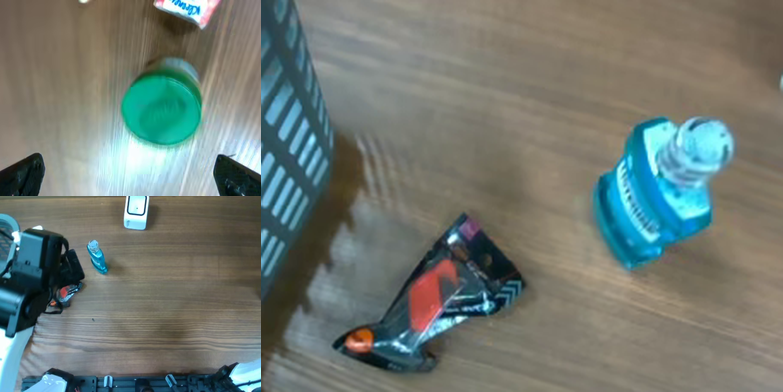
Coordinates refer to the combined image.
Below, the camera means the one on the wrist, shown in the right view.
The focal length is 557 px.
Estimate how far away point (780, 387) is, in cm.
44.1
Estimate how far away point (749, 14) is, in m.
0.521
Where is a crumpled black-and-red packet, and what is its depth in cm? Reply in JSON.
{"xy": [431, 295], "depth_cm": 41.0}
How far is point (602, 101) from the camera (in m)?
0.488
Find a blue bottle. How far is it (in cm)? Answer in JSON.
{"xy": [654, 202], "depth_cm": 34.1}
